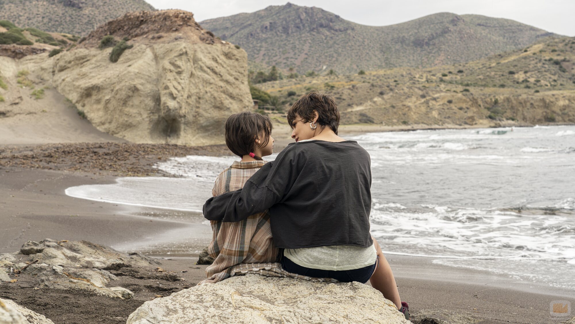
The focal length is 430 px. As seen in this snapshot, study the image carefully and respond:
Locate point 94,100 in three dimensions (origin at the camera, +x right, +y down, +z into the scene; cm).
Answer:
(-940, -296, 2111)

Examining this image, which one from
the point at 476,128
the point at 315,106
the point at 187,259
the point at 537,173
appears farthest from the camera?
the point at 476,128

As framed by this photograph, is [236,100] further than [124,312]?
Yes

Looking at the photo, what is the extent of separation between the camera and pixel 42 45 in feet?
90.2

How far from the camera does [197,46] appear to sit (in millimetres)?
22406

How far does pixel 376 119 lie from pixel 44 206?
4810 centimetres

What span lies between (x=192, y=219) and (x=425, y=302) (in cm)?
451

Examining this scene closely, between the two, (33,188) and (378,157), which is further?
(378,157)

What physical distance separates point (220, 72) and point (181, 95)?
2919 mm

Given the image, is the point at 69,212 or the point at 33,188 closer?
the point at 69,212

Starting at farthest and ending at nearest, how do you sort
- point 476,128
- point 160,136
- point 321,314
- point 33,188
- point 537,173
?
point 476,128, point 160,136, point 537,173, point 33,188, point 321,314

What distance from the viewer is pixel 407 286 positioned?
14.1 feet

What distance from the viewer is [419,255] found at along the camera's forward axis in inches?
224

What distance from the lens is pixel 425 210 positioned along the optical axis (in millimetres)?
8805

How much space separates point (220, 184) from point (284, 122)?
3431 cm

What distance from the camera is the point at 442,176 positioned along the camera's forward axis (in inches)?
556

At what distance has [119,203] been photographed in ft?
26.1

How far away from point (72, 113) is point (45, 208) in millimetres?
16133

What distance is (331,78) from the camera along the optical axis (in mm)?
68812

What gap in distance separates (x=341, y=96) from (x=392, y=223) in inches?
1966

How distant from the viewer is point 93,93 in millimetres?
21125

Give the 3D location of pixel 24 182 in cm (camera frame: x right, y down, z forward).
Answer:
(-521, 41, 860)

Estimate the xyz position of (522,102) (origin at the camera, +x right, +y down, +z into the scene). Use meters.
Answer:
(33.30, -8.43, 61.53)
